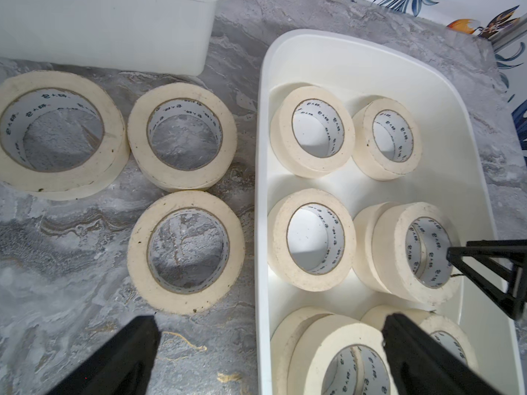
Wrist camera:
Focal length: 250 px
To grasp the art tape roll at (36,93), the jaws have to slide left.
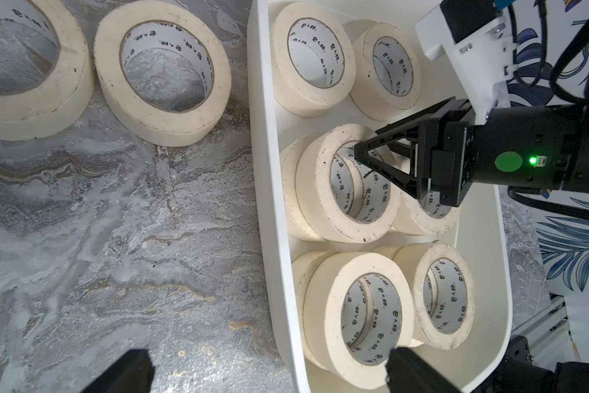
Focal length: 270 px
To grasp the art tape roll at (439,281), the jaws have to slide right.
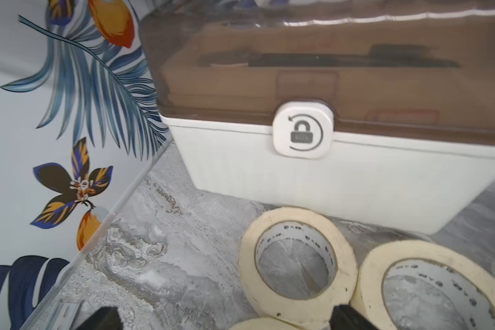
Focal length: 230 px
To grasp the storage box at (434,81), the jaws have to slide right.
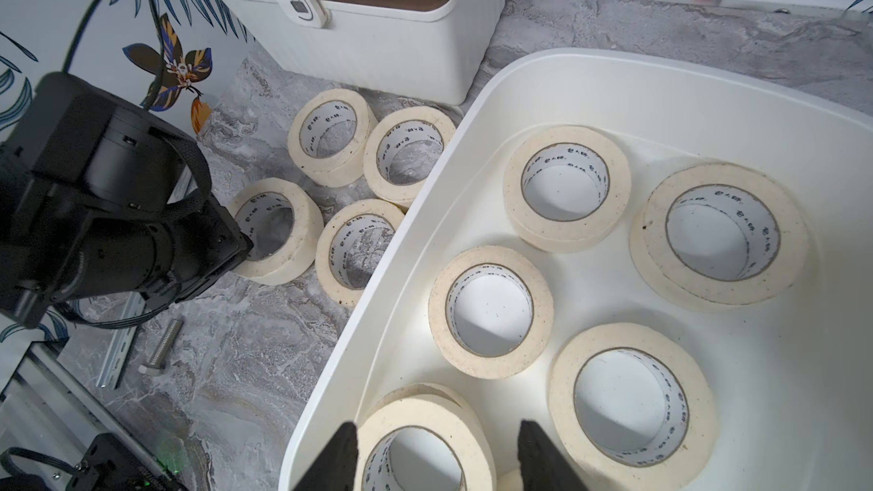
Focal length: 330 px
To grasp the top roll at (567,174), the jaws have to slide right.
